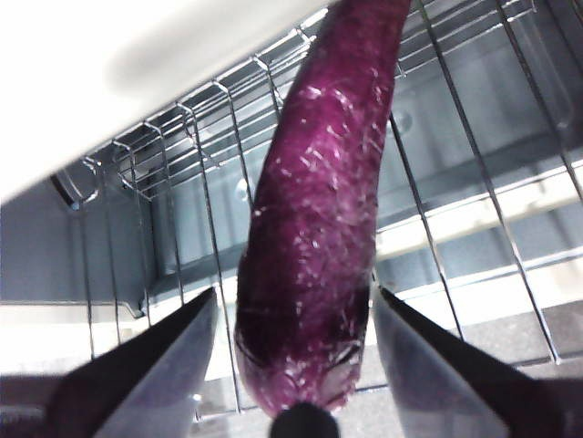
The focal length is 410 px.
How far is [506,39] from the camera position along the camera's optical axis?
0.19m

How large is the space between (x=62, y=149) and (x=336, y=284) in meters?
0.07

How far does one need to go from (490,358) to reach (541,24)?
16.7cm

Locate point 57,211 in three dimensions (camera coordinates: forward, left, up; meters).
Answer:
(0.227, 0.132, 0.004)

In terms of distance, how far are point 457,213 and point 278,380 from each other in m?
0.12

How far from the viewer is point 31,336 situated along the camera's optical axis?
7.82 inches

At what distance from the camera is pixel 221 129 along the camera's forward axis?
0.868ft

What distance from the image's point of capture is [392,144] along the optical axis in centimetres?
21.3

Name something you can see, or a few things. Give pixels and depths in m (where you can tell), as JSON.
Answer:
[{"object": "eggplant", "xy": [314, 229], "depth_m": 0.105}, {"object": "wire rack", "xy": [491, 190]}]

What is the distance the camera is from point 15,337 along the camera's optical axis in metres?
0.19

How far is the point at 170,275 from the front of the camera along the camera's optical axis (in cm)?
25.7

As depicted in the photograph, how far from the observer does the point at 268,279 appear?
0.343 feet

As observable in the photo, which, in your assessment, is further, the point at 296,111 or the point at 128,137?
the point at 128,137

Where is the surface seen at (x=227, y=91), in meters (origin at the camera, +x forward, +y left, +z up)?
(0.253, 0.044, 0.078)

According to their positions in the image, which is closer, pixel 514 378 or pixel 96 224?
pixel 514 378

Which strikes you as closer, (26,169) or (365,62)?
(26,169)

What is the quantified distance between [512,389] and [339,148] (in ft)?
0.22

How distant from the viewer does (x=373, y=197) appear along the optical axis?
0.12m
